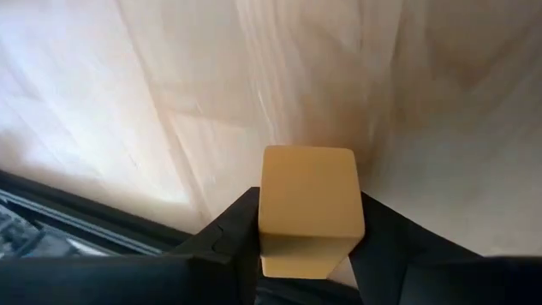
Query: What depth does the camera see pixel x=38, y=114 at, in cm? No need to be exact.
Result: 18 centimetres.
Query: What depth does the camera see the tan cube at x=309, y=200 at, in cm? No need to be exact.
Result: 8 centimetres.
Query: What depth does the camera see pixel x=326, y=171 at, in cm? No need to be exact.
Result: 8 centimetres.
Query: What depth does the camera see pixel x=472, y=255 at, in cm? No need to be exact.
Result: 6 centimetres.
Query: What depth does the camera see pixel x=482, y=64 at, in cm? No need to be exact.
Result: 7 centimetres.
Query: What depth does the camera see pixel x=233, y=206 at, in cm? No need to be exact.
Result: 9 centimetres.
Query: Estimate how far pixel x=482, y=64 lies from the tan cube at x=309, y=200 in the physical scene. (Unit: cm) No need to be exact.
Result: Looks like 6 centimetres.
